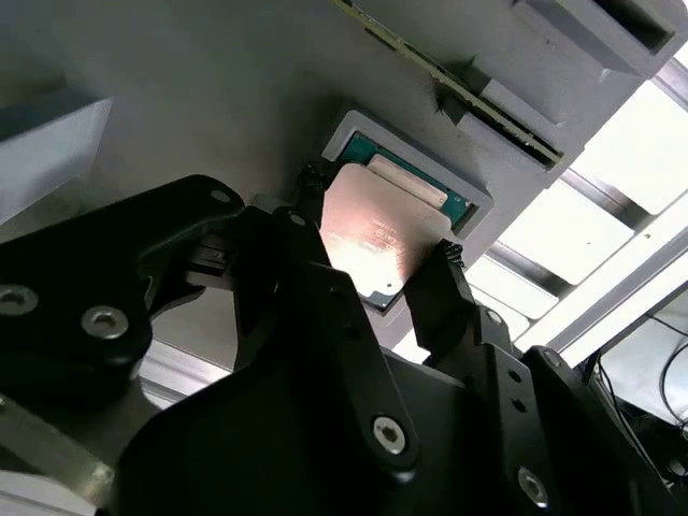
the shiny cpu at (x=371, y=230) depth from viewpoint = 14.6 centimetres
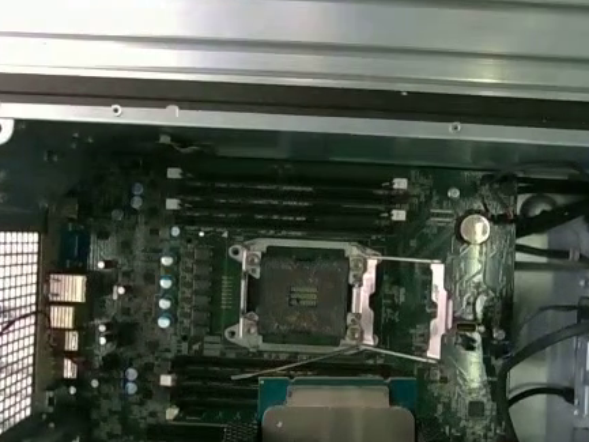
point (x=498, y=252) depth from viewpoint = 36.6 centimetres
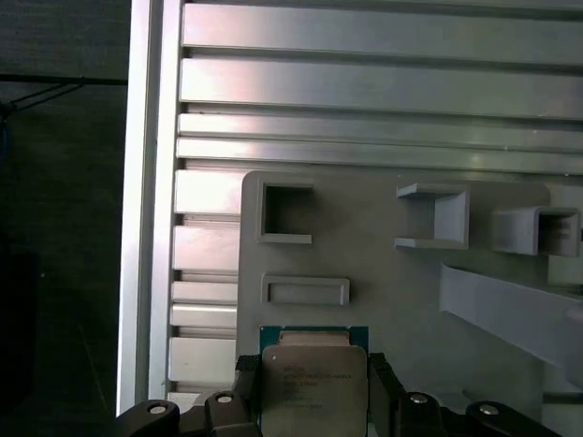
the cpu at (x=312, y=399) depth from viewpoint = 14.7 centimetres
